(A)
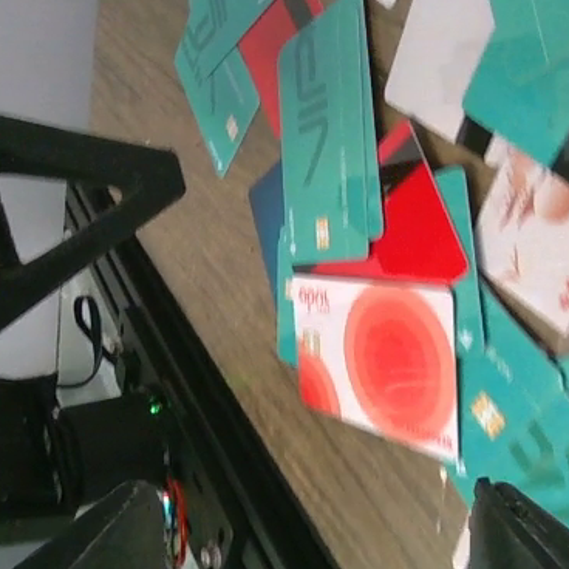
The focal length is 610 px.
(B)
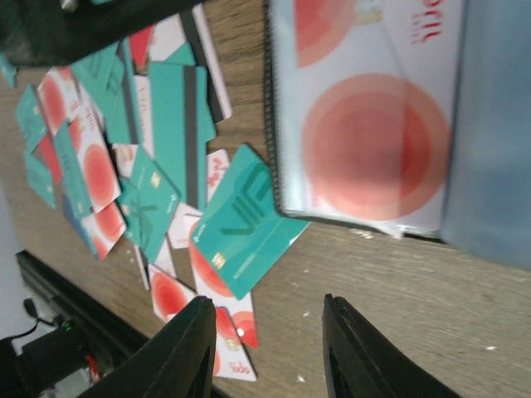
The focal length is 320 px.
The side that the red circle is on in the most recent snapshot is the left.
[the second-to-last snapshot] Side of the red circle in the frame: right.
